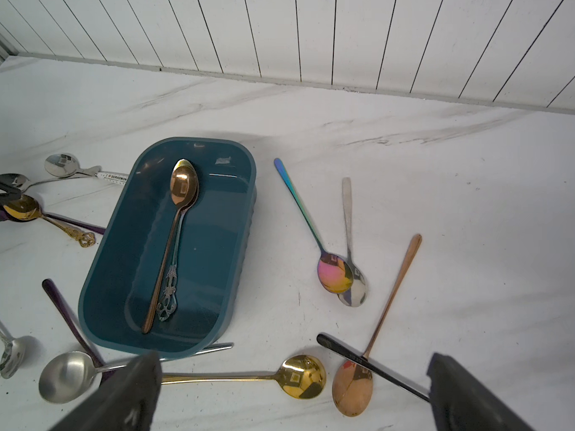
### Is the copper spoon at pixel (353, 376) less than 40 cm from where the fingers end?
yes

